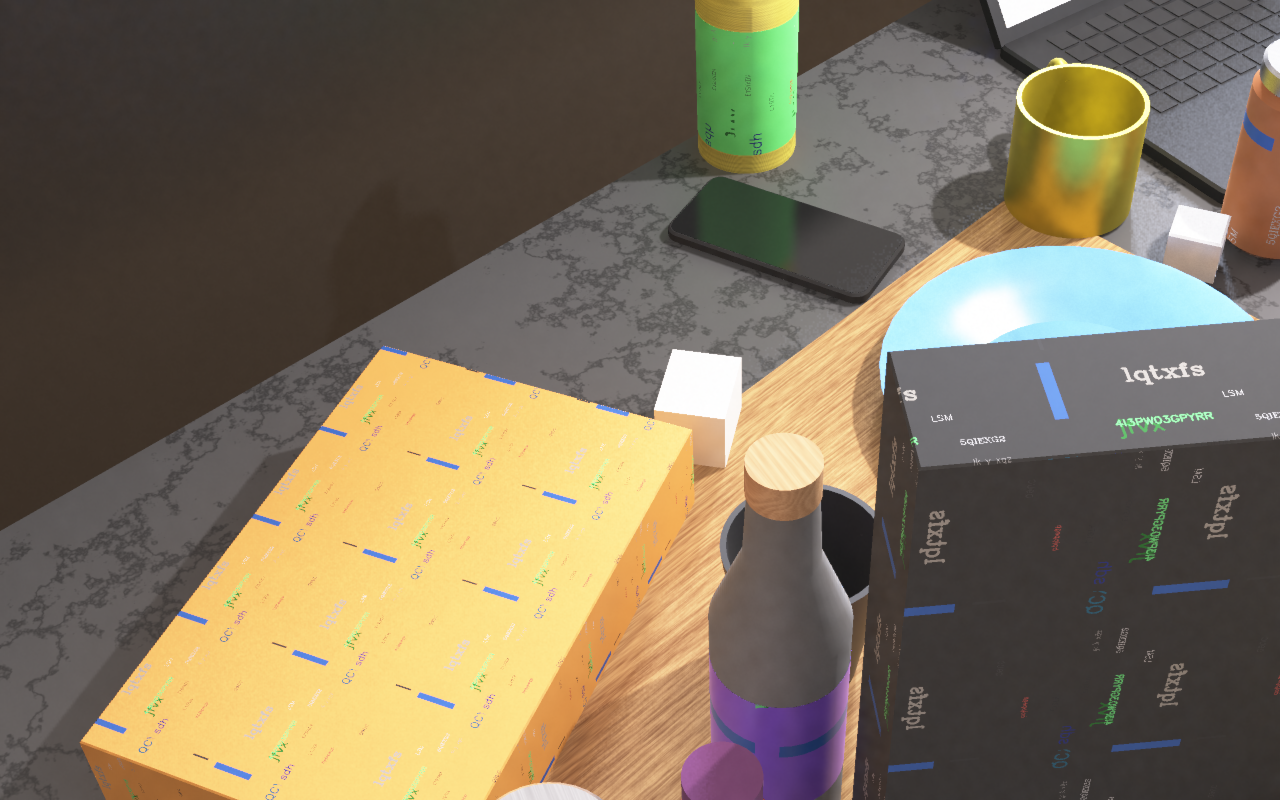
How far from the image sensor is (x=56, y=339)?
111.5 cm

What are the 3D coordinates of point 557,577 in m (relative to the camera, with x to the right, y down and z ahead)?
(-0.040, 0.086, 0.846)

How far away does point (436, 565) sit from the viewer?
0.85 metres

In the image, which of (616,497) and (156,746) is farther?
(616,497)

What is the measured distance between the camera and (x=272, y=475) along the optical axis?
987 millimetres

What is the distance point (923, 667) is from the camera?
0.62 meters

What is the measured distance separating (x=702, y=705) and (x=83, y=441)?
528 millimetres

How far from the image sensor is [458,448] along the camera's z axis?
35.85 inches

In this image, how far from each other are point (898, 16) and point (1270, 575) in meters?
1.04

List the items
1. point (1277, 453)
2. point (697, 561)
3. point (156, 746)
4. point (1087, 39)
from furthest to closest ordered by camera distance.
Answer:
1. point (1087, 39)
2. point (697, 561)
3. point (156, 746)
4. point (1277, 453)

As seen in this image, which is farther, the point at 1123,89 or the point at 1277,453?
the point at 1123,89

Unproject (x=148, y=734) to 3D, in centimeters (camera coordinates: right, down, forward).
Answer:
(-22.3, 15.2, 79.0)

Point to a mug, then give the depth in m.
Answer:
(1072, 167), 1.063 m

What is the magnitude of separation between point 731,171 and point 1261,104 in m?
0.34

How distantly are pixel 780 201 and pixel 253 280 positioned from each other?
0.37 meters

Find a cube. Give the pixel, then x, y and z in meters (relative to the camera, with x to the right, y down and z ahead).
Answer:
(1196, 242), at (0.334, -0.095, 1.047)

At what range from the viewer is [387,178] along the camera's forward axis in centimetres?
123.8

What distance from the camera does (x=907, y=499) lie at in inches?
22.47

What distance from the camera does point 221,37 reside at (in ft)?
3.54
